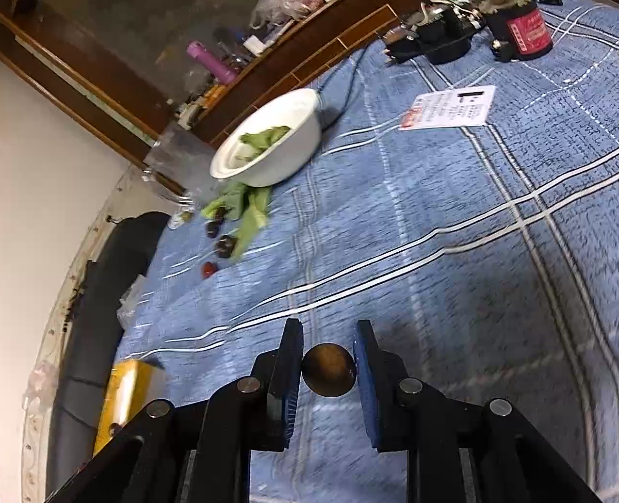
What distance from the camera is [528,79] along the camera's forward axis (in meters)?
0.155

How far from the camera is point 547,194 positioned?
11.8 cm

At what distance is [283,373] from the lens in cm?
8.6

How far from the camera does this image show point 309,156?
1.025 feet

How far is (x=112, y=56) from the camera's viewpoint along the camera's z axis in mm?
975

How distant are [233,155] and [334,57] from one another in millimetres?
705

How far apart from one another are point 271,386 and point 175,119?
58.66 inches

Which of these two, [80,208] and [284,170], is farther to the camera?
[80,208]

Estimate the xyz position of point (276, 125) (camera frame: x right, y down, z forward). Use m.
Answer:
(-0.043, -0.159, 0.352)

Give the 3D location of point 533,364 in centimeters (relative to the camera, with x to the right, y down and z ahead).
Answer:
(9.1, 4.7, 9.0)

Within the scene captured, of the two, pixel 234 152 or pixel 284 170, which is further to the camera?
pixel 234 152

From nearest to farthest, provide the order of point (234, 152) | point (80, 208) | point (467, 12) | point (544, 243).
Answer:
1. point (544, 243)
2. point (467, 12)
3. point (234, 152)
4. point (80, 208)

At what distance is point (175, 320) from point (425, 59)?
1.445 ft

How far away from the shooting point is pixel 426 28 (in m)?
0.215

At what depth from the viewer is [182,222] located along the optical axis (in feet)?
1.901

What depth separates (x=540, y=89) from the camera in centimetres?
14.3

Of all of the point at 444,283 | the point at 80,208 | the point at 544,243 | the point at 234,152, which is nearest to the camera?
the point at 544,243

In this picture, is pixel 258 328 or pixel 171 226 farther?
pixel 171 226

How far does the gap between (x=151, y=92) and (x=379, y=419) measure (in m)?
1.603

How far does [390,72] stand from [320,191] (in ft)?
0.614

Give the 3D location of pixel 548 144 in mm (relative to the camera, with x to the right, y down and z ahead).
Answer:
(142, -64, 127)

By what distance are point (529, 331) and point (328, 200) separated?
19.0 cm

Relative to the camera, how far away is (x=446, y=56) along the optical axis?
23.7cm
